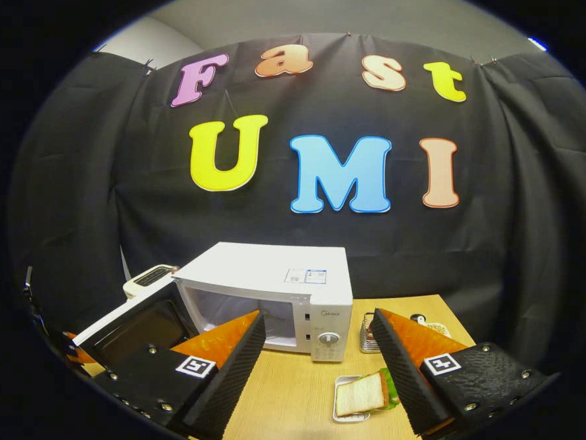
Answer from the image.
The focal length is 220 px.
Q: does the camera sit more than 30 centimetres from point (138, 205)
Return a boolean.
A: True
